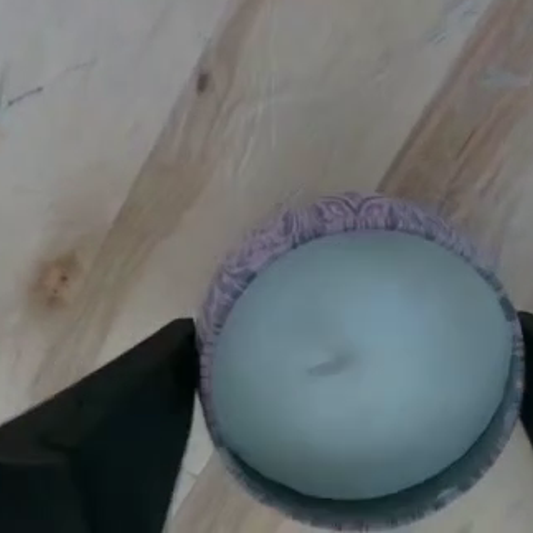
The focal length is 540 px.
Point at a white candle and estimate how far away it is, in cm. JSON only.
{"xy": [353, 360], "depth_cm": 9.1}
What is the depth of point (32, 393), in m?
0.133
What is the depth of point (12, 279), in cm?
12.6
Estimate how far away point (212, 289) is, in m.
0.096
